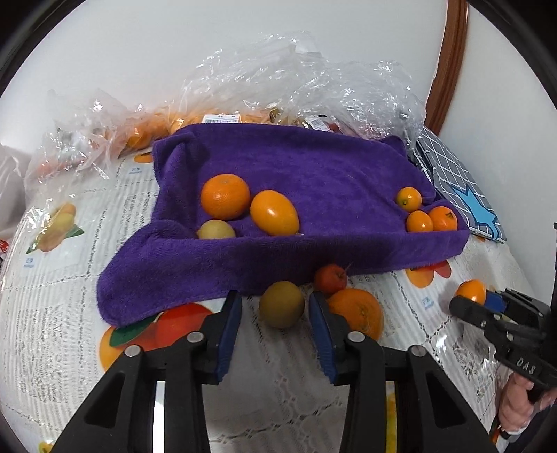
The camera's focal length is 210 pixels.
[request] How far from the camera would you say the yellow-green fruit near 281,305 is?
[reply] 0.114 m
[request] Say which is more distant from the camera: pixel 226,95 or the point near 331,279.
[reply] pixel 226,95
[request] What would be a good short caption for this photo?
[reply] Black gripper fingers reach toward fruit around a cloth-draped container on a patterned tablecloth.
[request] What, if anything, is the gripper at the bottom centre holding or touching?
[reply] Its black fingers are around a small, round yellow-brown fruit.
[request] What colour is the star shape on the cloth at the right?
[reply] Blue
[request] Give me the depth of the purple towel near 313,181.
[reply] 0.235 m
